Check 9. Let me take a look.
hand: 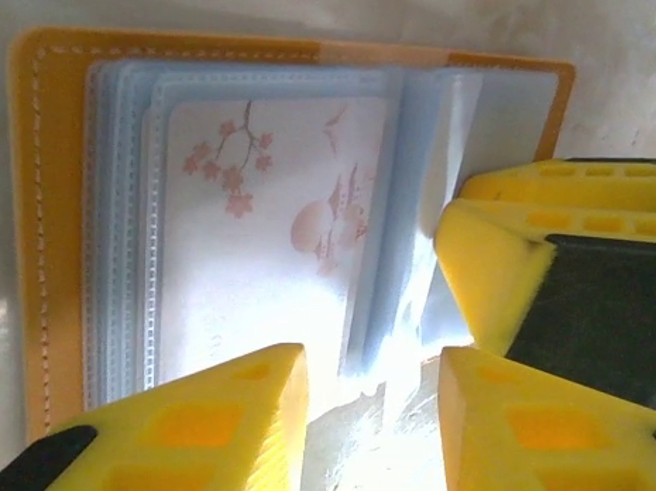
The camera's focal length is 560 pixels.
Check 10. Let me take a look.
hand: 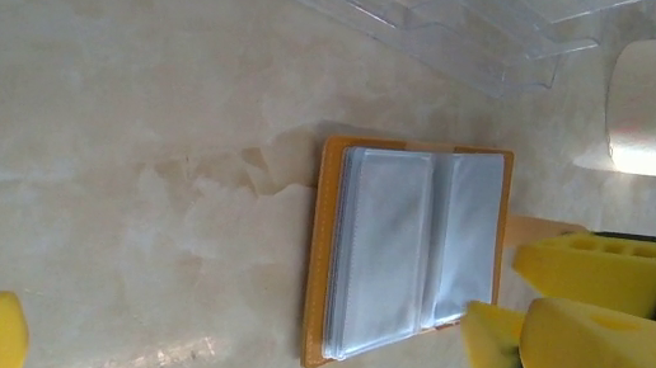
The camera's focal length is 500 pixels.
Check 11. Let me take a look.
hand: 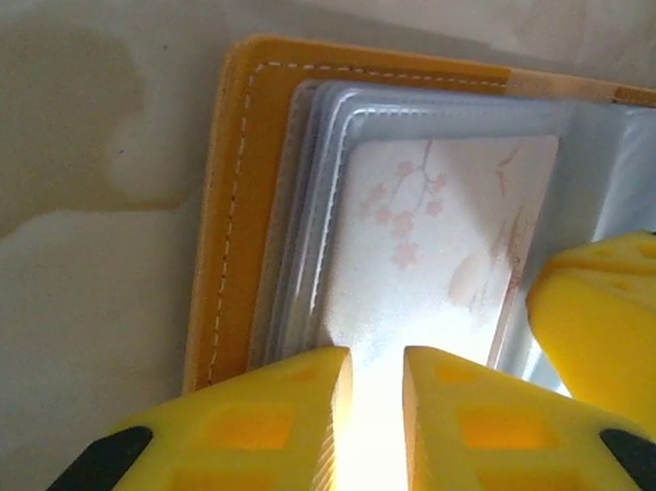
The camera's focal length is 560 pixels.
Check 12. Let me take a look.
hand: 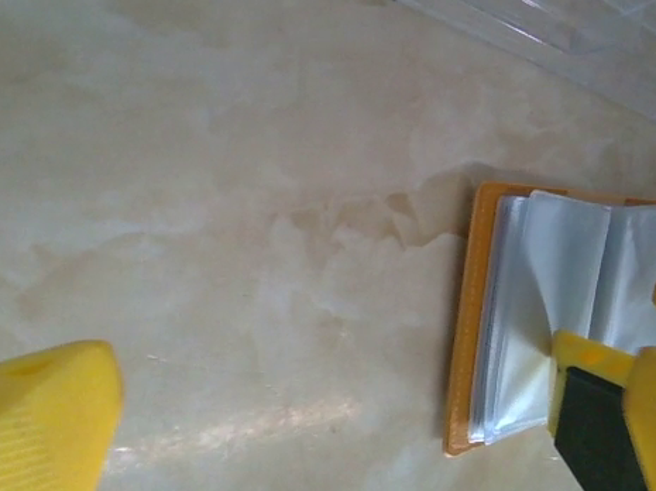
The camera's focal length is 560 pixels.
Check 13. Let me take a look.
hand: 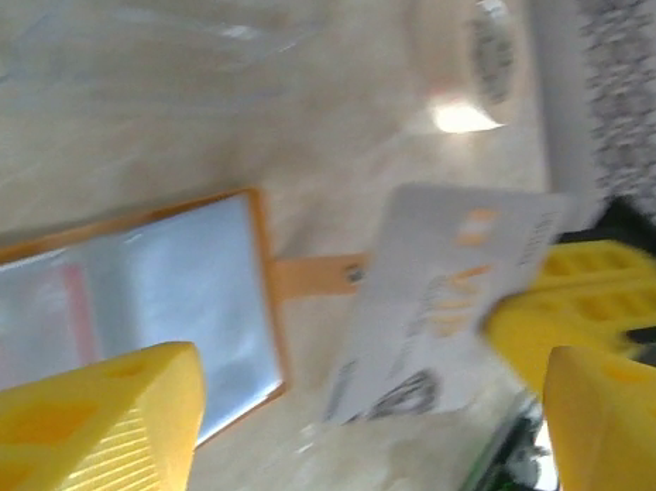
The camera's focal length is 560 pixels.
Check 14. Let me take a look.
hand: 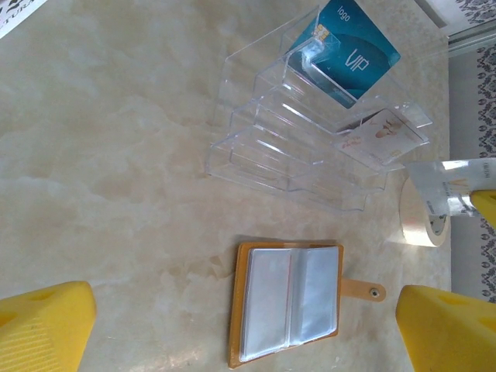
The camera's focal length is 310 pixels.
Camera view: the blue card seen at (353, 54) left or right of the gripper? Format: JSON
{"estimate": "right"}
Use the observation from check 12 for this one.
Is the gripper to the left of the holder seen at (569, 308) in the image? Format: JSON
{"estimate": true}
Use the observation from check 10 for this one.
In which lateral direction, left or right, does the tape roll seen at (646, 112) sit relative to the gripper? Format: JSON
{"estimate": "right"}
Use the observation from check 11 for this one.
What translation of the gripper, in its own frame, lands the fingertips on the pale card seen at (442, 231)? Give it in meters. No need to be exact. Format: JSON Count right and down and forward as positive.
{"right_m": 0.01, "down_m": -0.02, "forward_m": 0.02}
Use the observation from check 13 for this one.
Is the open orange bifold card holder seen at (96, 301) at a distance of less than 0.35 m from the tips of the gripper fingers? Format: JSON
{"estimate": true}
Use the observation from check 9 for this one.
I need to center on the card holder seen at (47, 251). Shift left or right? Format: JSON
{"estimate": "left"}
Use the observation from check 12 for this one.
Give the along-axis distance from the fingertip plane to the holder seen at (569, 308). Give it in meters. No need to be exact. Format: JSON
{"estimate_m": 0.12}
